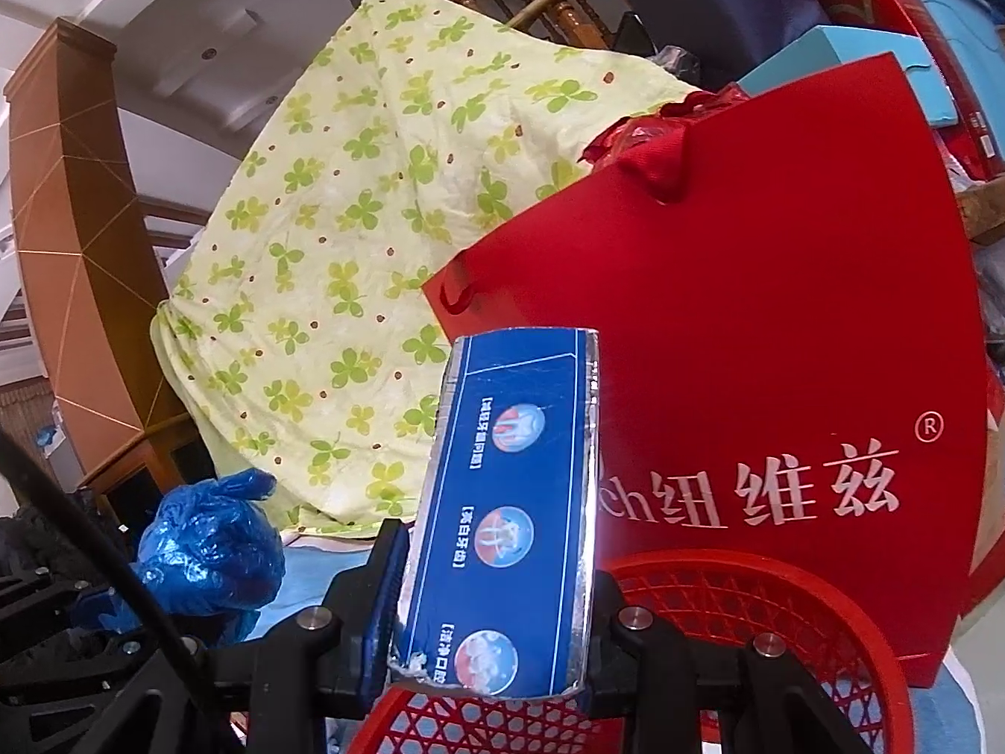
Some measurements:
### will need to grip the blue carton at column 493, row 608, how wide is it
~3.7 cm

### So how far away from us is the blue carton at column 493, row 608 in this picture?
~8.1 cm

